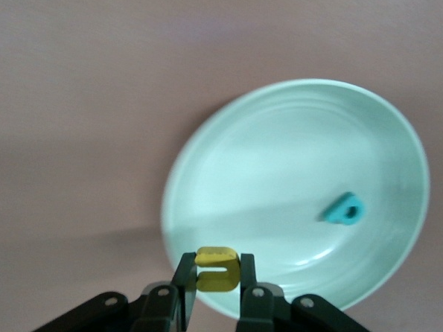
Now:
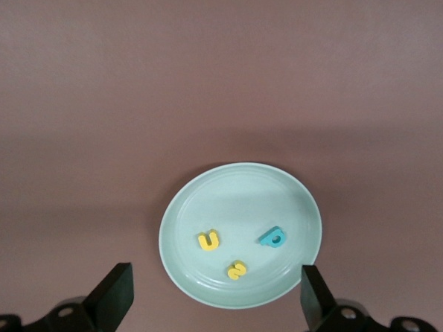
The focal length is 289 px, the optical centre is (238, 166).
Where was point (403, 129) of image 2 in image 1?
out of view
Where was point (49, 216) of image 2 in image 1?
out of view
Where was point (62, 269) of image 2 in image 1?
[22, 287]
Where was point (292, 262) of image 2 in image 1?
[375, 247]
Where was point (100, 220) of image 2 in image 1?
[71, 205]
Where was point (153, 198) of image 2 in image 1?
[152, 162]
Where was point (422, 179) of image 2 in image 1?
out of view
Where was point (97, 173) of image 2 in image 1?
[54, 126]
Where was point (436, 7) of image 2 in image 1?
out of view
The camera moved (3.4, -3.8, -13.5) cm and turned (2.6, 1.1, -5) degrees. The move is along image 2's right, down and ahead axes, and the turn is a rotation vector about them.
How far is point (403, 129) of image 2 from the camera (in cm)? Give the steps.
In image 1: out of view, so can't triangulate
Estimated depth ≈ 35.7 cm
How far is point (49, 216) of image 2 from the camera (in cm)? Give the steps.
In image 1: out of view, so can't triangulate
Estimated depth ≈ 33.6 cm
